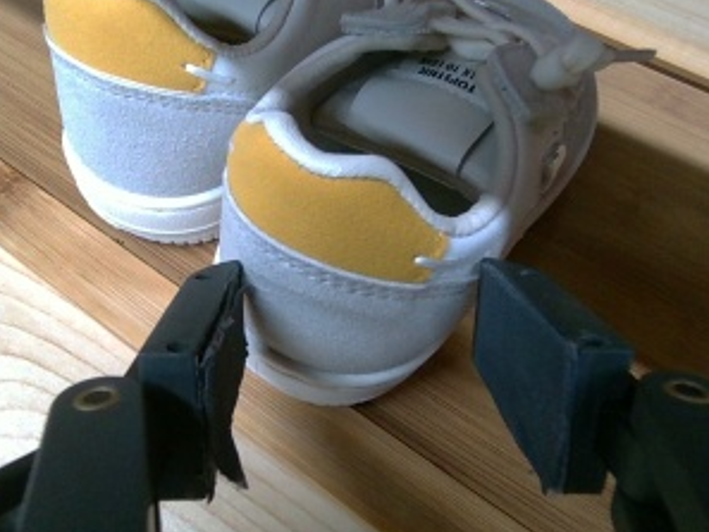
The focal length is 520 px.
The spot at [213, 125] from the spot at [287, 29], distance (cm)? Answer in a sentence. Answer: The direct distance between the spot at [213, 125] and the spot at [287, 29] works out to 3 centimeters.
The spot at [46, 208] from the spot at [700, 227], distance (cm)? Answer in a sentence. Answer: The direct distance between the spot at [46, 208] and the spot at [700, 227] works out to 22 centimeters.
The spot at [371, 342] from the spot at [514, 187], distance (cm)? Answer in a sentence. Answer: The direct distance between the spot at [371, 342] and the spot at [514, 187] works out to 4 centimeters.
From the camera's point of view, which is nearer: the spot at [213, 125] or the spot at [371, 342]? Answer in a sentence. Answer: Comparing the spot at [213, 125] and the spot at [371, 342], the smaller distance from the camera belongs to the spot at [371, 342].
